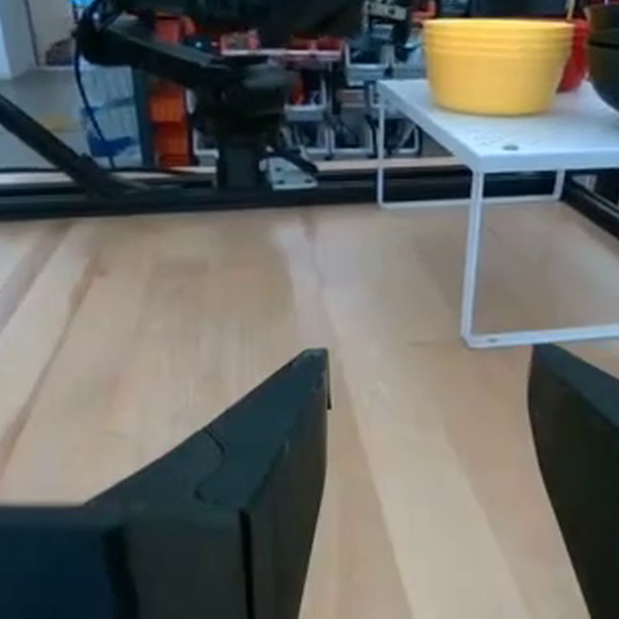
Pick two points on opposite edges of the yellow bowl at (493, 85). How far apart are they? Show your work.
Physical span ≈ 9.8 cm
Opposite edges: (429, 82), (557, 82)
Apparent span = 557 − 429 = 128 px
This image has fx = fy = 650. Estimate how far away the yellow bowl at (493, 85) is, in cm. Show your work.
Distance = focal length × physical span ÷ apparent span = 650 × 9.8 ÷ 128 = 49.8 cm
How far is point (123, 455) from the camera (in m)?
0.345
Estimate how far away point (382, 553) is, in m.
0.287
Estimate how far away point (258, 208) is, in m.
0.721
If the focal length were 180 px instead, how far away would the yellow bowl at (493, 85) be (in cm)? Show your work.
Distance = focal length × physical span ÷ apparent span = 180 × 9.8 ÷ 128 = 13.8 cm
